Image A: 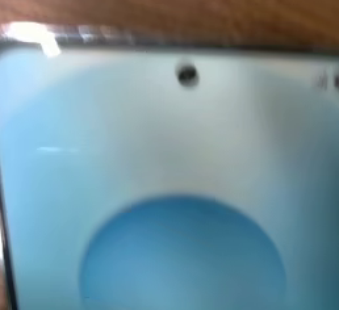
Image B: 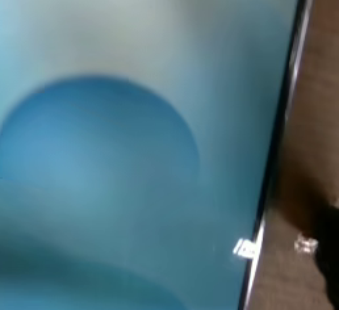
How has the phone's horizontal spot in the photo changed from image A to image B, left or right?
left
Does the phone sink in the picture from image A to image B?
no
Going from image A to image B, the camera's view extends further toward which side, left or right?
right
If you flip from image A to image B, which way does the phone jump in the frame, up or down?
up
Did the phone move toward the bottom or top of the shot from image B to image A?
bottom
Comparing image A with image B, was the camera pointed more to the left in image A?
yes
